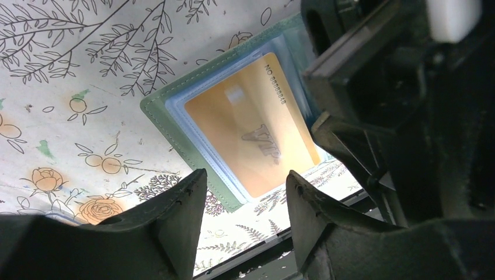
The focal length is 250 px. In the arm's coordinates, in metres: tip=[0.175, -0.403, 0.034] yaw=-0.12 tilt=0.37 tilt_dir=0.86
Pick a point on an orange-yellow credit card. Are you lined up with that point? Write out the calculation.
Orange-yellow credit card: pixel (250, 131)
Where the gripper would land: (241, 164)
Offset right in the image ≈ 0.005 m
Offset up in the image ≈ 0.023 m
Image right, in the arm's axes = (cos(yaw), sin(yaw)) = (cos(-0.12), sin(-0.12)) = (0.993, -0.120)
Image up, in the arm's axes = (-sin(yaw), cos(yaw)) = (0.120, 0.993)
Move = offset right × image right + offset up × image up = 0.005 × (0.993, -0.120) + 0.023 × (0.120, 0.993) = (0.008, 0.022) m
Target = tip + move = (0.175, -0.403) + (0.008, 0.022) = (0.183, -0.381) m
Length of the move = √(0.008² + 0.022²) = 0.023 m
Lined up (within 0.02 m)? 0.023 ≥ 0.02, so no
